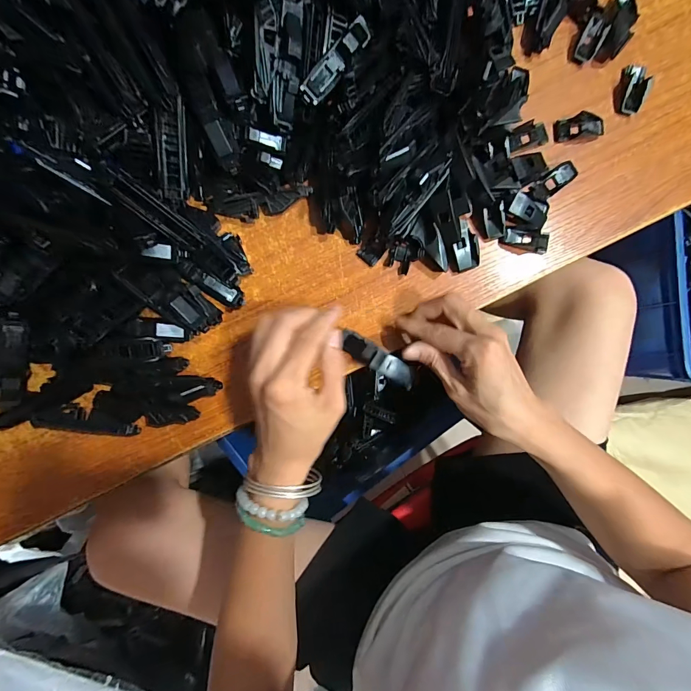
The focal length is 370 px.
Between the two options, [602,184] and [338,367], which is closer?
[338,367]

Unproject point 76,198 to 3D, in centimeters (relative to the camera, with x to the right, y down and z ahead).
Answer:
(-18.9, -10.3, 28.5)

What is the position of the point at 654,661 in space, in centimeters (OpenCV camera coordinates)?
(14.8, 15.1, 15.9)

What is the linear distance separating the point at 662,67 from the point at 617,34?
56 millimetres

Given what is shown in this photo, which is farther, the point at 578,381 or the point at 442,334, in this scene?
the point at 578,381

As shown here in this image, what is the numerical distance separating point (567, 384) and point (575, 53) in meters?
0.311

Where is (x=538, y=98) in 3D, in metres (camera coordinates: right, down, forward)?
(0.171, -0.216, 0.328)

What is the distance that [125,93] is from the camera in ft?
0.867

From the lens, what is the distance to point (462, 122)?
0.974ft

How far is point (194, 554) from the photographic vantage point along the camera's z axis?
0.374 metres

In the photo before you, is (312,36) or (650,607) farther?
(312,36)

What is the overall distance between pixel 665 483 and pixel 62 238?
1.133m

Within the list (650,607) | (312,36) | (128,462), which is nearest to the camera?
(650,607)

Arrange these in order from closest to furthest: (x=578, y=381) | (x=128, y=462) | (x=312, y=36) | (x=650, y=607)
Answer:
(x=650, y=607) < (x=312, y=36) < (x=128, y=462) < (x=578, y=381)

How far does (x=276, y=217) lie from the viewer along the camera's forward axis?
1.083 ft

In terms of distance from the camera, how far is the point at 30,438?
1.066 feet

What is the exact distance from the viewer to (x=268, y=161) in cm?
31.2

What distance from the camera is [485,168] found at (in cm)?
30.7

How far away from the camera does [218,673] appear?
0.266 meters

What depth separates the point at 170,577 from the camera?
366mm

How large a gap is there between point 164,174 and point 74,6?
95 millimetres

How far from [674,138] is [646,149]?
29 millimetres

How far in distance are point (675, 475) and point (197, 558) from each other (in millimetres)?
977
